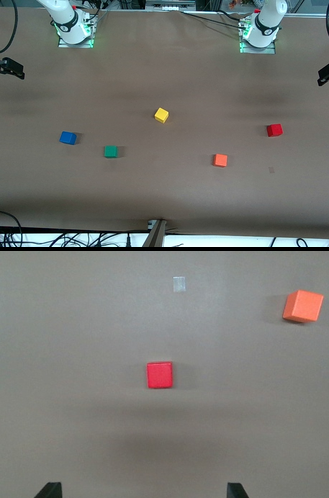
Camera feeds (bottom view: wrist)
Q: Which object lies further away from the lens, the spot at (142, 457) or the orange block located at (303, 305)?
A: spot at (142, 457)
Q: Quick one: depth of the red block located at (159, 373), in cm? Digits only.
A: 55
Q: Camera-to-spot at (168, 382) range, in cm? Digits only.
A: 55
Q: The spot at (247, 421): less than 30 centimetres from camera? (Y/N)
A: N
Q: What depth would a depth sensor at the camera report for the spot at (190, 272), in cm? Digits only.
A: 56
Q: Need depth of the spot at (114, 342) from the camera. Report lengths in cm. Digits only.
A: 59
